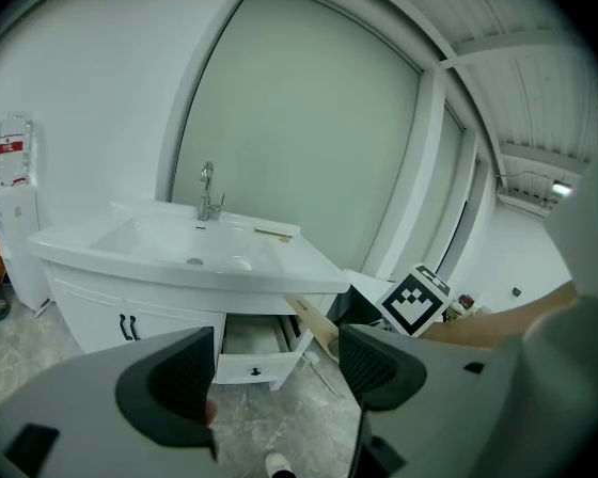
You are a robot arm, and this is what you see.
1. Depth difference? the surface at column 271, row 158 vs. the surface at column 227, row 253. (in inches)
6.9
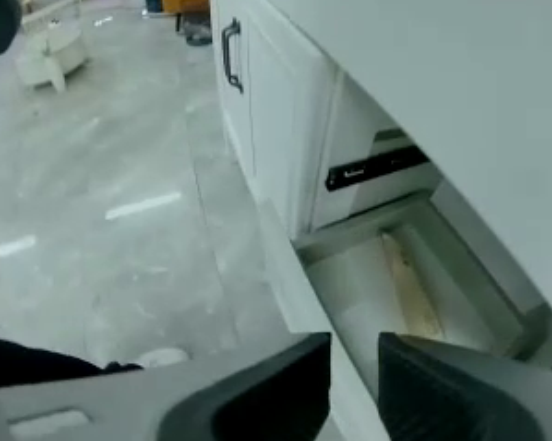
2. Depth difference? the surface at column 432, row 333 vs. the surface at column 456, row 93. (in inches)
9.2
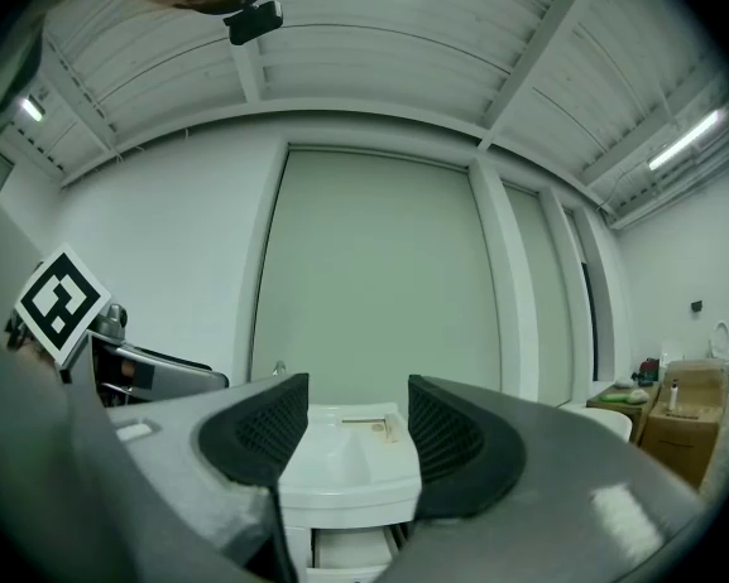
3. Depth difference? the surface at column 344, row 329 vs. the surface at column 373, row 442. (in inches)
15.7
